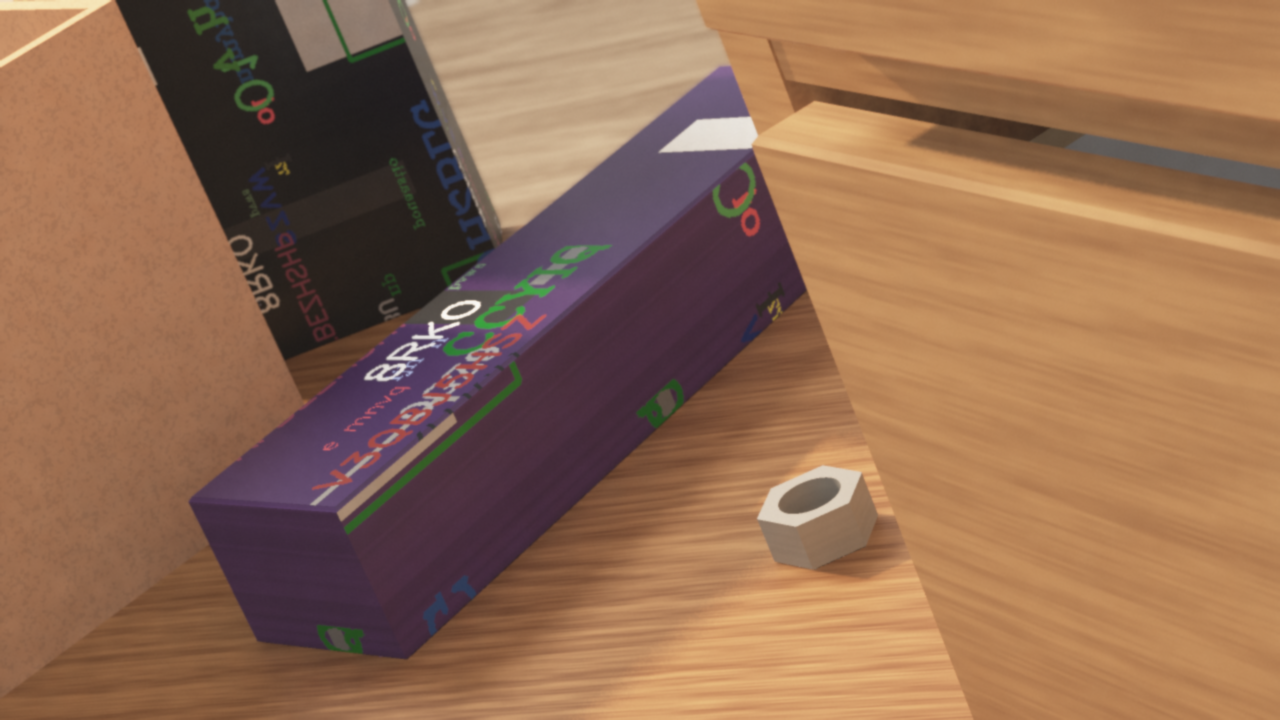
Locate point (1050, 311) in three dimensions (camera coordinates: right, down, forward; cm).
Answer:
(5.0, -0.6, 37.2)

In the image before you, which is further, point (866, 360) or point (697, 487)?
point (697, 487)

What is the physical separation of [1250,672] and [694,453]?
10.89 inches

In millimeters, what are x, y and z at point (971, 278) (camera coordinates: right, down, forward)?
(42, -10, 384)

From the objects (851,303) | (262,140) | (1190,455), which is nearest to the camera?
(1190,455)

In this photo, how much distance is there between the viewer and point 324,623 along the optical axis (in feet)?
2.037

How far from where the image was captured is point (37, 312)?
66.4cm

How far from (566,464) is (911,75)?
0.850 feet

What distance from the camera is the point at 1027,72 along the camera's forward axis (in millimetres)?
348

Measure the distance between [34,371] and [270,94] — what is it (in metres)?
0.119

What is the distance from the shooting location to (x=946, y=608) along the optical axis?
1.445 feet

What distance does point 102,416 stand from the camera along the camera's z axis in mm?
676

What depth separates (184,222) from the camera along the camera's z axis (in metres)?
0.686

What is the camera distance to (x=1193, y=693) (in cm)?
39.2

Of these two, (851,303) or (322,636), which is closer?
(851,303)

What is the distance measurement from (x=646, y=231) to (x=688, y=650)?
12.4 cm

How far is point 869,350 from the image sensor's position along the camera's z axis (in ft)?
1.370

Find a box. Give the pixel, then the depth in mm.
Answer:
(508, 392), 629 mm
